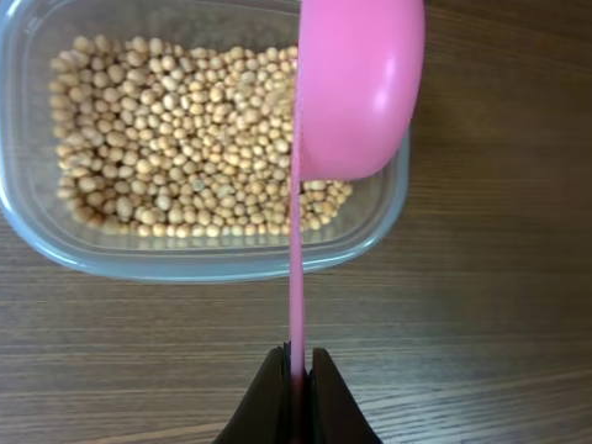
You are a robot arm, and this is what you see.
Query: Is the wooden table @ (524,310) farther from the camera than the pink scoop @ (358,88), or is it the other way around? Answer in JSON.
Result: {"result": "wooden table"}
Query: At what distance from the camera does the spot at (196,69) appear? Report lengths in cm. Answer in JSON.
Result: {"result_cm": 19.9}
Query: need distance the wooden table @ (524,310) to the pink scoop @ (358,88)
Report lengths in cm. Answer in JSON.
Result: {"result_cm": 26.6}
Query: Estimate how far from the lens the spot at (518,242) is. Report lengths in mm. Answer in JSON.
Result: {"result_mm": 287}
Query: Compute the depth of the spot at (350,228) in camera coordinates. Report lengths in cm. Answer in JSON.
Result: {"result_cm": 18.3}
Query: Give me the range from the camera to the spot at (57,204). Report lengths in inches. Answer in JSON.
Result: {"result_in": 6.1}
